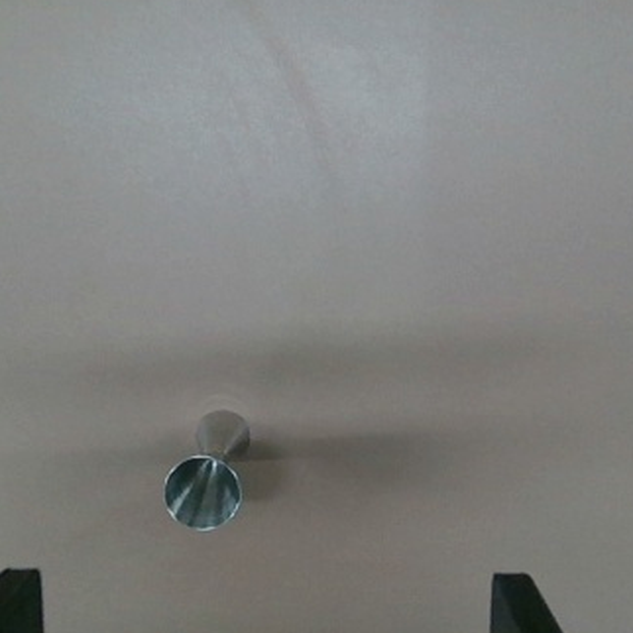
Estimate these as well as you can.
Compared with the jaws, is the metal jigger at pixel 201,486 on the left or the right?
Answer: left
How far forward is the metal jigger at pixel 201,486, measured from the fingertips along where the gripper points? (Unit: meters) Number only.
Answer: 0.307
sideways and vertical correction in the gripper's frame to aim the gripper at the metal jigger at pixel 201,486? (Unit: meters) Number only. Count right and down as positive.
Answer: (-0.064, 0.084)
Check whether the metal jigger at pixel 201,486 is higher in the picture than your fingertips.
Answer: yes
